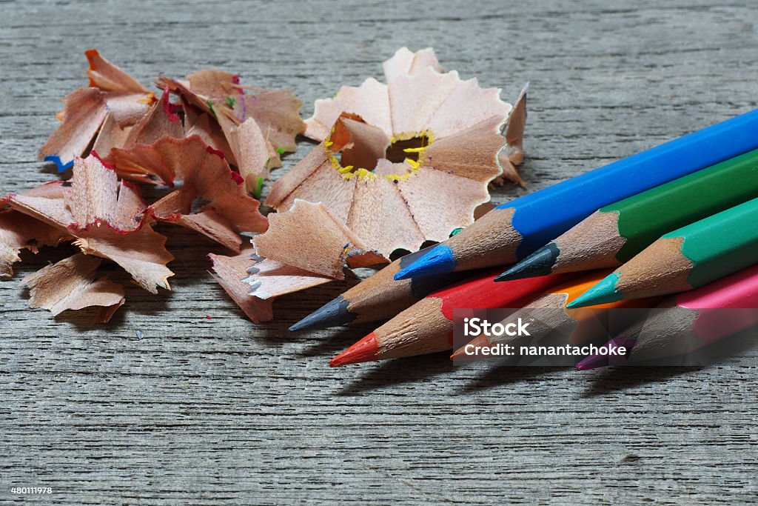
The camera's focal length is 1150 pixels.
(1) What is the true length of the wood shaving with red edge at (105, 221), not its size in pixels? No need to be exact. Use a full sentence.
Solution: Lengthwise, the wood shaving with red edge at (105, 221) comes in at around 3 centimetres.
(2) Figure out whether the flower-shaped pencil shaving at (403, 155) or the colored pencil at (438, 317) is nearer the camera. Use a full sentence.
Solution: Of the colored pencil at (438, 317) and the flower-shaped pencil shaving at (403, 155), the lower depth value goes to the colored pencil.
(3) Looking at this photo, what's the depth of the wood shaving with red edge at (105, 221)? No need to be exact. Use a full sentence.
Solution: The distance from the camera to the wood shaving with red edge at (105, 221) is 19 centimetres.
